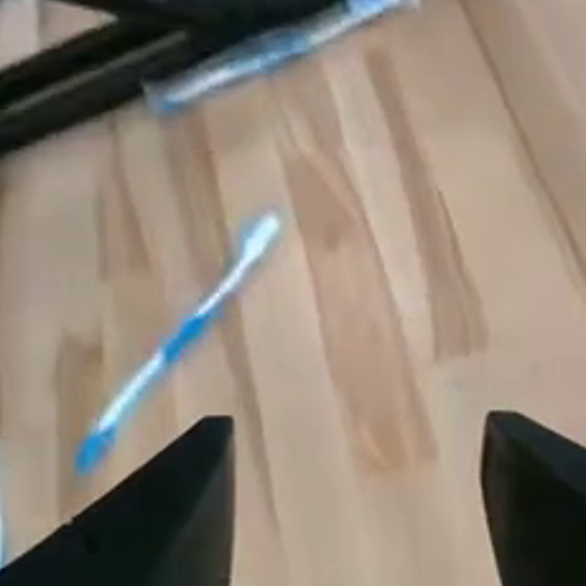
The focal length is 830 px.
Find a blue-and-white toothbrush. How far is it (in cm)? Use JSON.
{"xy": [258, 235], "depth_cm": 50.2}
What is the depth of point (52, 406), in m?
0.498
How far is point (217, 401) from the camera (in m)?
0.462
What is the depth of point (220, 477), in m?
0.089
